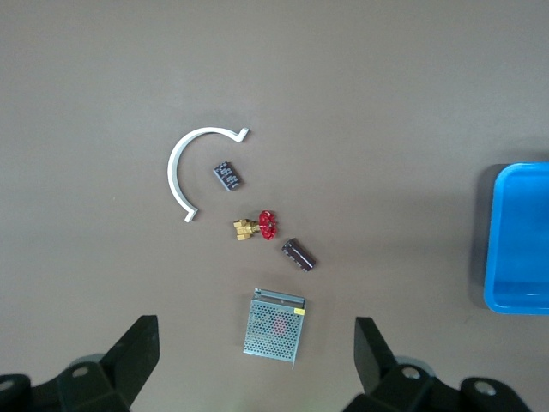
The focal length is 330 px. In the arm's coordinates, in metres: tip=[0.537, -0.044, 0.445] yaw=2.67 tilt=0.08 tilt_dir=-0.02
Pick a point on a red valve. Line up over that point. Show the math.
Red valve: pixel (268, 223)
Spot straight below the gripper: (290, 212)
Offset right in the picture: about -0.036 m
Offset up in the picture: about -0.013 m
Picture right, in the arm's axes = (cos(yaw), sin(yaw)) = (cos(2.67), sin(2.67)) = (-0.891, 0.454)
Picture up, in the arm's axes = (-sin(yaw), cos(yaw)) = (-0.454, -0.891)
Move = offset right * picture right + offset up * picture up = -0.036 * (-0.891, 0.454) + (-0.013) * (-0.454, -0.891) = (0.038, -0.005) m
Goal = tip + move = (0.537, -0.044) + (0.038, -0.005) = (0.575, -0.049) m
Distance to move = sqrt(0.038^2 + (-0.005)^2) = 0.038 m
Lined up before moving (within 0.02 m)? 0.038 >= 0.02, so no
